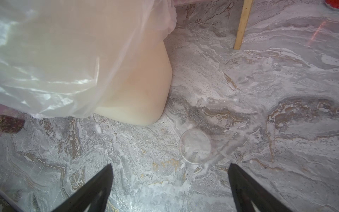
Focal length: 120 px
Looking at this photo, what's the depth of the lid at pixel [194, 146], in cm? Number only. 25.1
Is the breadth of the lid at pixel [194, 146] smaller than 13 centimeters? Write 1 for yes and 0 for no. 1
